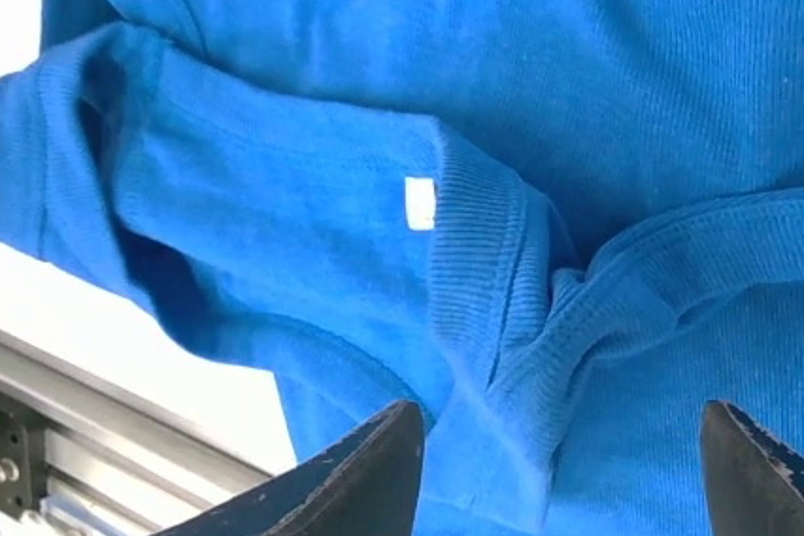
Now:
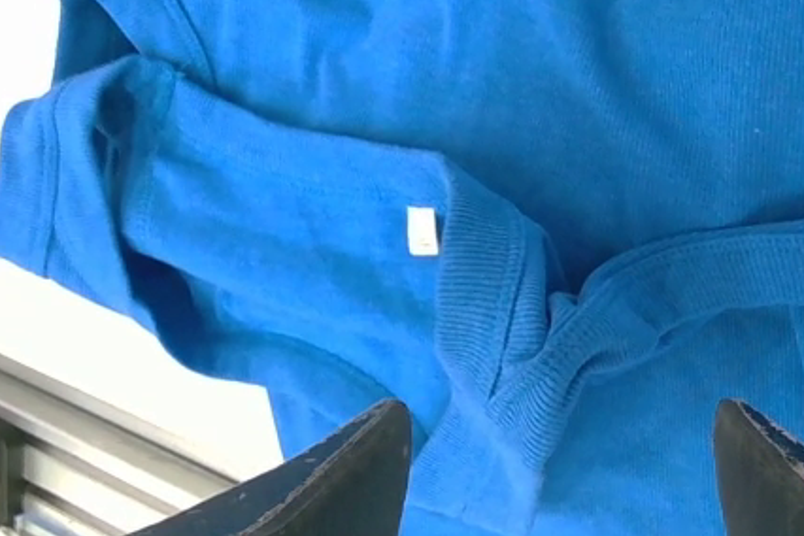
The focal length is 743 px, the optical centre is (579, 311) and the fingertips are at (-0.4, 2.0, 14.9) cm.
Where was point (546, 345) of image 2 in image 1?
[546, 328]
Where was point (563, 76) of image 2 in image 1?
[568, 27]
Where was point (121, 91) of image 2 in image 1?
[108, 61]
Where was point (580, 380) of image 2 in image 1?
[586, 366]
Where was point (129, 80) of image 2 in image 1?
[115, 49]
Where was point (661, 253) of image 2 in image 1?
[679, 223]
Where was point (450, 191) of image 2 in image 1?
[442, 159]
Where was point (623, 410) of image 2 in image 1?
[643, 394]
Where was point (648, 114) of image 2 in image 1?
[663, 66]
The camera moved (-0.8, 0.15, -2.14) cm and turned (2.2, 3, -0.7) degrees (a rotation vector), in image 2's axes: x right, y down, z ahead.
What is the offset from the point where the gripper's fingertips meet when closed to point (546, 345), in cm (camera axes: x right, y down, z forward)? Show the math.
Match in image 1: (546, 328)
Lens distortion: small
Corrected for the turn = (546, 328) rotated by (-2.2, -3, 0.7) degrees = (506, 356)
Shift in x = 506 − 546 = -40 px
Pixels from centre = 506 − 579 = -73 px
Depth = (focal length × move right − pixels from centre × move ahead) ÷ shift = (743 × (-0.8) − (-73) × (-2.14)) ÷ (-40) = (-594.4 − 156.22) ÷ (-40) = -750.62 ÷ (-40) = 18.8 cm
Right of the camera = (x − centre x) × depth ÷ focal length = (546 − 579) × 18.8 ÷ 743 = -0.8 cm
Down from the camera = (y − centre y) × depth ÷ focal length = (345 − 311) × 18.8 ÷ 743 = 0.9 cm
From the fingertips = (right, down, depth) − fingertips = (-0.8, 0.9, 18.8) − (-0.4, 2.0, 14.9) = (-0.4, -1.1, 3.9) cm
Would closing now pinch that exact spot? no
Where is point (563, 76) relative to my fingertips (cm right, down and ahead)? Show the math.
Match in image 1: (568, 27)
Lens distortion: small
Corrected for the turn = (568, 27) rotated by (-2.2, -3, 0.7) degrees = (533, 58)
Shift in x = 533 − 563 = -30 px
Pixels from centre = 533 − 579 = -46 px
Depth = (focal length × move right − pixels from centre × move ahead) ÷ shift = (743 × (-0.8) − (-46) × (-2.14)) ÷ (-30) = (-594.4 − 98.44) ÷ (-30) = -692.84 ÷ (-30) = 23.1 cm
Right of the camera = (x − centre x) × depth ÷ focal length = (563 − 579) × 23.1 ÷ 743 = -0.5 cm
Down from the camera = (y − centre y) × depth ÷ focal length = (76 − 311) × 23.1 ÷ 743 = -7.3 cm
From the fingertips = (right, down, depth) − fingertips = (-0.5, -7.3, 23.1) − (-0.4, 2.0, 14.9) = (-0.1, -9.3, 8.2) cm
Would closing now pinch that exact spot? no
